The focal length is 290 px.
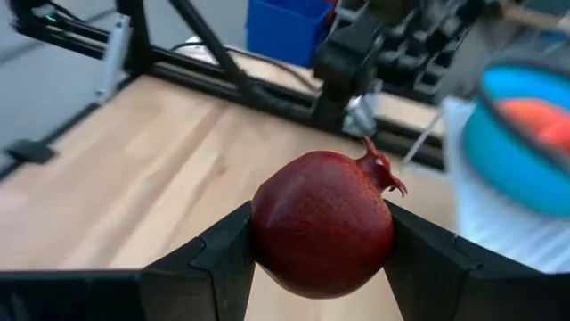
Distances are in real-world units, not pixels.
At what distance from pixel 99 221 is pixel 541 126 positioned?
493mm

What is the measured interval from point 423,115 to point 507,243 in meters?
0.375

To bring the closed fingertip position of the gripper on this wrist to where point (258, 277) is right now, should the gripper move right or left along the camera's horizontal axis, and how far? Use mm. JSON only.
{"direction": "left", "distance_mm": 42}

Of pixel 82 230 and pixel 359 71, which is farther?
pixel 359 71

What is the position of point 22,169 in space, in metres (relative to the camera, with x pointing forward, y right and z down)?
(0.374, -0.346, 0.010)

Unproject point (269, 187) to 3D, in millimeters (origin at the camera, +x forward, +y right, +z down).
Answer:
(84, -5, 7)

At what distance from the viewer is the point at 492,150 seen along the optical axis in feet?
0.883

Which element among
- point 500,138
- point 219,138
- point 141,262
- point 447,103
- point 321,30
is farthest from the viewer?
point 321,30

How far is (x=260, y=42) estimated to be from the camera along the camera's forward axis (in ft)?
6.776

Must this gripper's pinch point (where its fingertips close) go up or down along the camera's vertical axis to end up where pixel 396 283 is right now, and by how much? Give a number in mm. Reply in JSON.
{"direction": "down", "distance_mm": 18}

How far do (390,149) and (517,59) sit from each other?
0.216 m

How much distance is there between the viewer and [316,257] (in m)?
0.077

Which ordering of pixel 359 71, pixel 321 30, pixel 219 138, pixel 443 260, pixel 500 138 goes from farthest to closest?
pixel 321 30
pixel 219 138
pixel 359 71
pixel 500 138
pixel 443 260

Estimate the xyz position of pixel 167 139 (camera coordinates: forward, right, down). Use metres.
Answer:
(0.447, -0.185, -0.035)

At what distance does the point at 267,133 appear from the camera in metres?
0.490

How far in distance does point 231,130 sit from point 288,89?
0.463 feet

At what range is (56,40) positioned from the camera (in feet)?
1.843

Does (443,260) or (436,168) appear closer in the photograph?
(443,260)

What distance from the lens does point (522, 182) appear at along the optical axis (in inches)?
10.10

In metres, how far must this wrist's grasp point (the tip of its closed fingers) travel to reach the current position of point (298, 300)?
0.250

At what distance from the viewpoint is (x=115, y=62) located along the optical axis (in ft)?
1.574

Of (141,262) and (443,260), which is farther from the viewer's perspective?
(141,262)

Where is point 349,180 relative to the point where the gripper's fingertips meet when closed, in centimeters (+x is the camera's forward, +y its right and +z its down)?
(-2.9, 0.7, -1.3)

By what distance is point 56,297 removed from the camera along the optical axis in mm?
35

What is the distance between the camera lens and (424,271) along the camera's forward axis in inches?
2.81

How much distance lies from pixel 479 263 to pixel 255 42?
2225 mm

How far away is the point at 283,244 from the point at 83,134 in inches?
18.43
